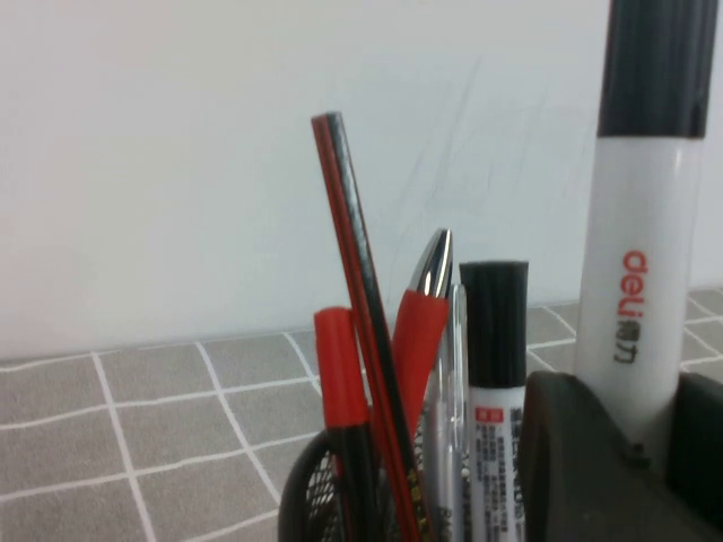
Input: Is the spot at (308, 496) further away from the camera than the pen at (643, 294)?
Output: yes
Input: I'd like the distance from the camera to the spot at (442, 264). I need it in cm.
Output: 15.2 cm
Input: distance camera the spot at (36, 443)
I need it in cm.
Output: 29.0 cm
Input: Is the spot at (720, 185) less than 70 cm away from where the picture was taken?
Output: yes
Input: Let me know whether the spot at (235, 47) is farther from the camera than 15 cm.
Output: yes
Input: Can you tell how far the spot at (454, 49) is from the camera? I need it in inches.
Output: 13.6 in
